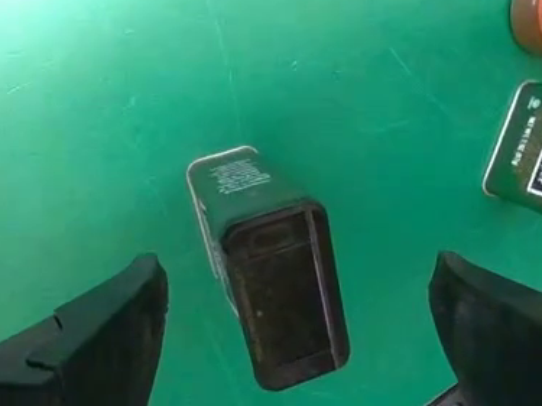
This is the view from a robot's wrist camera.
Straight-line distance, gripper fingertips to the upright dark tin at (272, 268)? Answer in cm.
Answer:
About 2.3 cm
